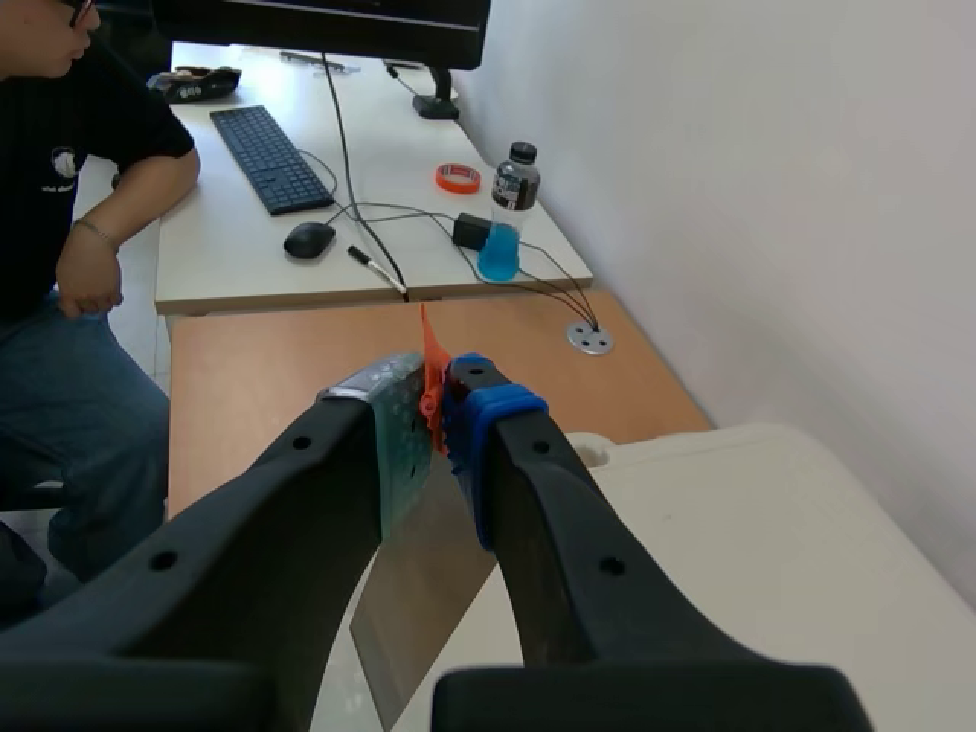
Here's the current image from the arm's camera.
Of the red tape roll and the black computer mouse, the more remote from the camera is the red tape roll.
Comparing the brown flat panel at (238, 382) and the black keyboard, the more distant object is the black keyboard.
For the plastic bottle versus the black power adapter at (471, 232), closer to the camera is the plastic bottle.
